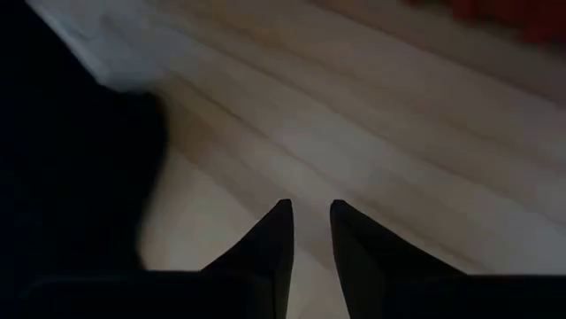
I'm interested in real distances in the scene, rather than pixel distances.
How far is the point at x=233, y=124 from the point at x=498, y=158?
Estimated: 170 millimetres.
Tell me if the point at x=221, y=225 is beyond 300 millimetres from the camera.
No
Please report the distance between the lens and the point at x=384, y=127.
Its depth is about 177 millimetres.
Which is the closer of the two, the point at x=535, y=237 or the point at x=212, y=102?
Should be the point at x=535, y=237.
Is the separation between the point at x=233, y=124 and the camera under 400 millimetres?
Yes
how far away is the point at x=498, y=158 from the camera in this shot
Close to 152 millimetres.
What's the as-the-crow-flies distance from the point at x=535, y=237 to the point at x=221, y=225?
Best guess: 189 millimetres.
